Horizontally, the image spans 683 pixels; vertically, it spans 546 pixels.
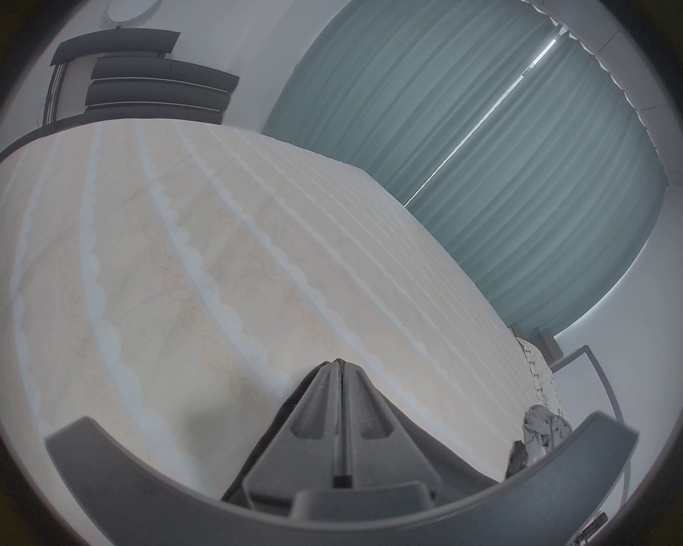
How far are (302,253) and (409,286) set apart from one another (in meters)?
0.215

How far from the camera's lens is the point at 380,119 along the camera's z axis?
3.579 ft

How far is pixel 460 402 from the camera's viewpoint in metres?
0.201

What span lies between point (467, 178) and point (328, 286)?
133.3 centimetres

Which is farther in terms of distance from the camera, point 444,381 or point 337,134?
point 337,134

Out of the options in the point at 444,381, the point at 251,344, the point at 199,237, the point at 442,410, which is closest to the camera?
the point at 251,344

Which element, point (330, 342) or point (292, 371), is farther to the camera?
point (330, 342)

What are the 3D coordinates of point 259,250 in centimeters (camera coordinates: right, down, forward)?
(-8.0, -2.3, 17.6)

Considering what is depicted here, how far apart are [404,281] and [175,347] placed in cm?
32.9

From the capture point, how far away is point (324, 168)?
0.544m

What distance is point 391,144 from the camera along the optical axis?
1136 mm

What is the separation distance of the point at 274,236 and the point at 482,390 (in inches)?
16.98

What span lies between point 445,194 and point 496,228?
43.0cm

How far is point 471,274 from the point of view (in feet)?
3.890

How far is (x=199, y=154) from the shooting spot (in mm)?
211

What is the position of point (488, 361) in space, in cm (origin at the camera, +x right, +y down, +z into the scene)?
(37.1, 22.1, 35.6)

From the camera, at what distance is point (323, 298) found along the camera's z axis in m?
0.187

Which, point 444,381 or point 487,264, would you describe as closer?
point 444,381

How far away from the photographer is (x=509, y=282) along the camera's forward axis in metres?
1.070

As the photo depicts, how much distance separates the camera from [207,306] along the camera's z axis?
113 millimetres

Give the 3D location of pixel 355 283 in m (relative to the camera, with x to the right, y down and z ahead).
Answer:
(0.020, 0.013, 0.235)

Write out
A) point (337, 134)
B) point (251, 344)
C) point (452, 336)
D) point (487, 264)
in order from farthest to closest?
point (337, 134) > point (487, 264) > point (452, 336) > point (251, 344)

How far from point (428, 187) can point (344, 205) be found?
1046 millimetres
